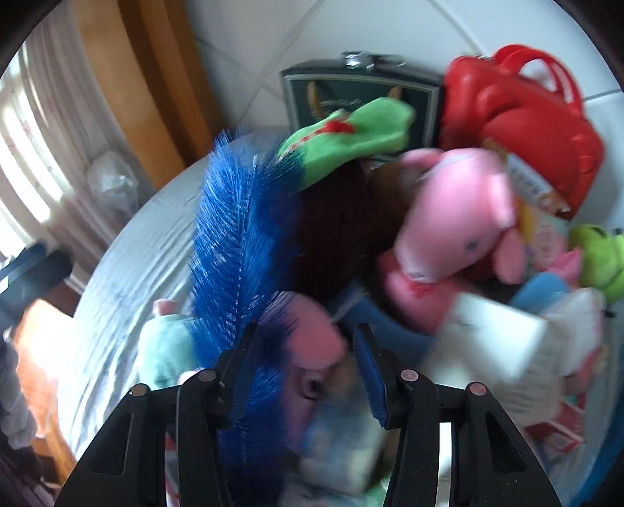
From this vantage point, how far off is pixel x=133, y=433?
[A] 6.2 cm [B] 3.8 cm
B
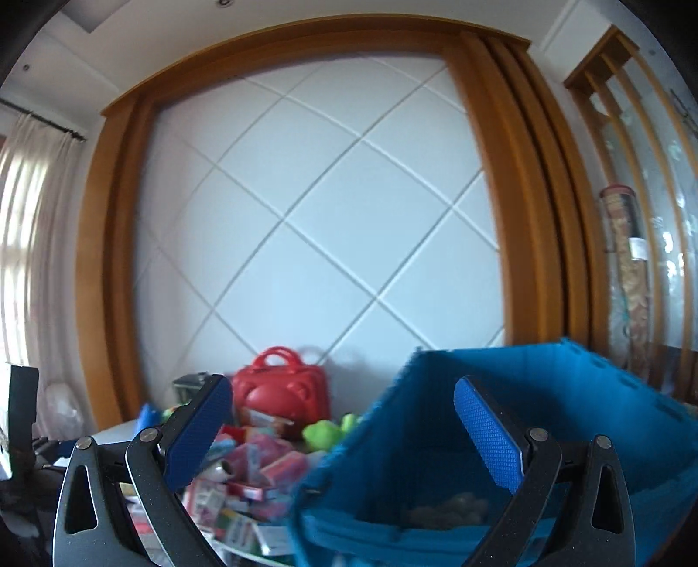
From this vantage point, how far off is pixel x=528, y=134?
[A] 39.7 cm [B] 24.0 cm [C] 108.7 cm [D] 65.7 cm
D
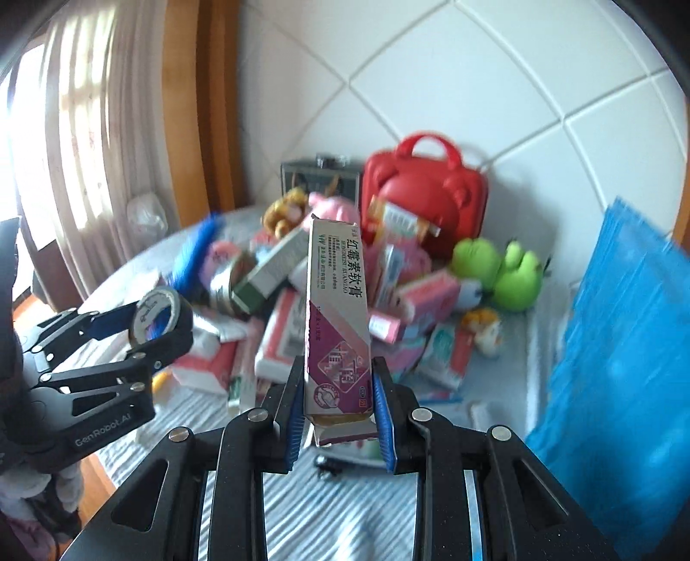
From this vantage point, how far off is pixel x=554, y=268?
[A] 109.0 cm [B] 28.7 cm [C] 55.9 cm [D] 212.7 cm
C
